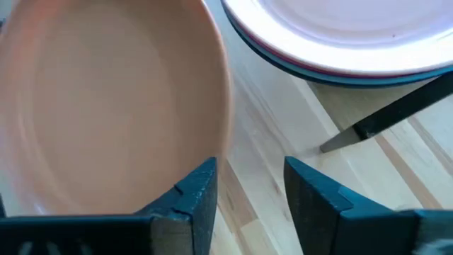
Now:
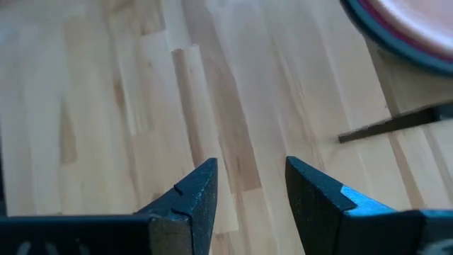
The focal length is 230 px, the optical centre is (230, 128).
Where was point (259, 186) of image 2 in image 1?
[255, 217]
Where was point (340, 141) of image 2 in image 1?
[322, 150]
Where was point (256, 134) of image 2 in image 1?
[239, 166]
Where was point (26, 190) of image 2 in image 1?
out of view
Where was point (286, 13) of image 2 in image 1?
[235, 41]
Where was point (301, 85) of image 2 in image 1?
[268, 106]
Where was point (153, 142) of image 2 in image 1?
hidden
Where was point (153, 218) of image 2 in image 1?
on the gripper
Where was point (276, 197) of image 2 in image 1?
[275, 225]
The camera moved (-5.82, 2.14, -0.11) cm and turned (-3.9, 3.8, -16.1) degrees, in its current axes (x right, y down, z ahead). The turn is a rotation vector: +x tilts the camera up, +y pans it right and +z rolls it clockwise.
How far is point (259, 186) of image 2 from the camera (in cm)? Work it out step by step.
In image 1: (255, 217)
Lens distortion: small
Without the rotation = (255, 217) rotated by (3.9, -3.8, 16.1) degrees = (217, 201)
Shift in x = 217 - 259 = -42 px
Pixels from centre = 217 - 230 = -13 px
Depth = (focal length * move right - pixels from centre * move ahead) / shift = (230 * (-5.82) - (-13) * (-0.11)) / (-42) = (-1338.6 - 1.43) / (-42) = -1340.03 / (-42) = 31.9 cm
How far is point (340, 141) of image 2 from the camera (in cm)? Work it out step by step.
In image 1: (322, 150)
Lens distortion: small
Without the rotation = (322, 150) rotated by (3.9, -3.8, 16.1) degrees = (297, 156)
Shift in x = 297 - 340 = -43 px
Pixels from centre = 297 - 230 = 67 px
Depth = (focal length * move right - pixels from centre * move ahead) / shift = (230 * (-5.82) - 67 * (-0.11)) / (-43) = (-1338.6 - (-7.37)) / (-43) = -1331.23 / (-43) = 31.0 cm
